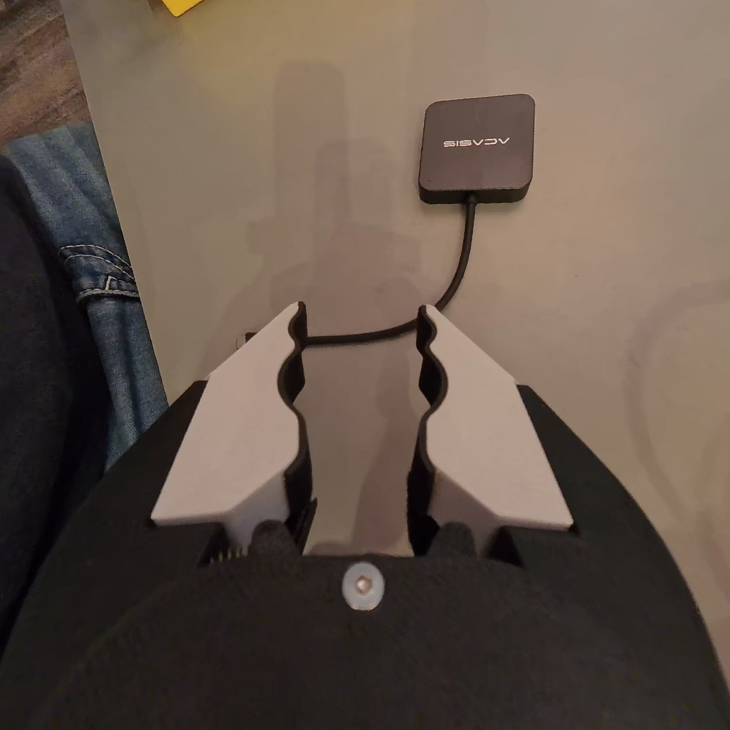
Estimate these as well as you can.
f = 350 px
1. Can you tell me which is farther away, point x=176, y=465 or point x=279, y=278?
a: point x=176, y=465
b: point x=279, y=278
b
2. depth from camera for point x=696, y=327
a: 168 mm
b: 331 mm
a
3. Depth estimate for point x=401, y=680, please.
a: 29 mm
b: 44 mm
b
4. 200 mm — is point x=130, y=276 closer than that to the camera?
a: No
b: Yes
a
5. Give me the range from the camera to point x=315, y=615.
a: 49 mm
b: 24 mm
a
